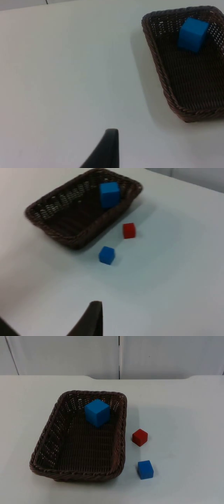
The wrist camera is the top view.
will need to grip the cube at pixel (193, 34), how wide is it
Report lengths in mm. Write numbers in words.
Fifty-nine millimetres.
camera to the basket at pixel (154, 60) distance pls
Report lengths in mm. Write numbers in words.
Four hundred sixty-seven millimetres.
